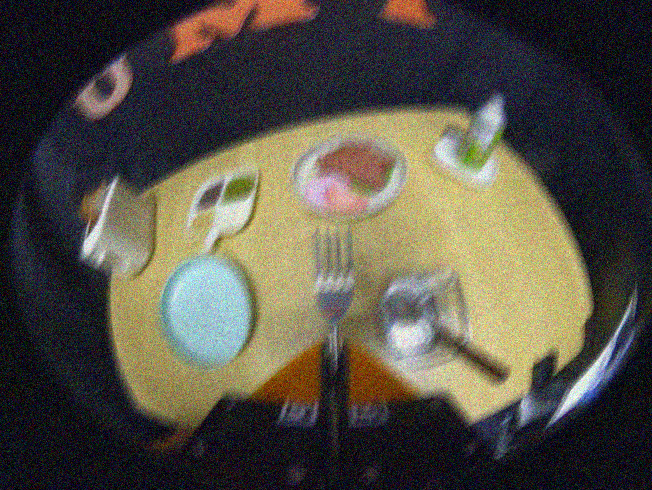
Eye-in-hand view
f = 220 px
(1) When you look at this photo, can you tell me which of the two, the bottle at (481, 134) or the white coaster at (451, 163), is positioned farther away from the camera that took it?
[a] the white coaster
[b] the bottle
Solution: [a] the white coaster
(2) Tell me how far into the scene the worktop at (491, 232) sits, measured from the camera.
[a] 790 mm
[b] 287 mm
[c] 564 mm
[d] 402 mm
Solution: [b] 287 mm
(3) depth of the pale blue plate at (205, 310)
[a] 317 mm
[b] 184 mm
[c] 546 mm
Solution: [a] 317 mm
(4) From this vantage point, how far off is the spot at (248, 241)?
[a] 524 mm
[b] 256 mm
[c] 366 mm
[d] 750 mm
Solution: [c] 366 mm
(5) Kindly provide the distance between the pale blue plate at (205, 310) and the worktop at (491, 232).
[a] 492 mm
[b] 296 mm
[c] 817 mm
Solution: [a] 492 mm
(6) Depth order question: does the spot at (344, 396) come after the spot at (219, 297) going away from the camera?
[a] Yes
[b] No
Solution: [b] No
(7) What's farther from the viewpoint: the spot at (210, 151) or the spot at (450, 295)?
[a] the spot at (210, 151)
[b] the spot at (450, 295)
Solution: [a] the spot at (210, 151)
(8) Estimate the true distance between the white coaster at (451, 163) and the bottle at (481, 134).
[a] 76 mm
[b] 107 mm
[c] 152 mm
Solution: [b] 107 mm
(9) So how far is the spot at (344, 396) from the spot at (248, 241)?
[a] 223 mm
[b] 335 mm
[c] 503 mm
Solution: [b] 335 mm
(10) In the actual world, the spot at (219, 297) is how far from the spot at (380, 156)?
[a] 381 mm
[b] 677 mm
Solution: [a] 381 mm
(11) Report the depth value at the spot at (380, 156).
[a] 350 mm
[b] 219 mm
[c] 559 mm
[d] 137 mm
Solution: [a] 350 mm
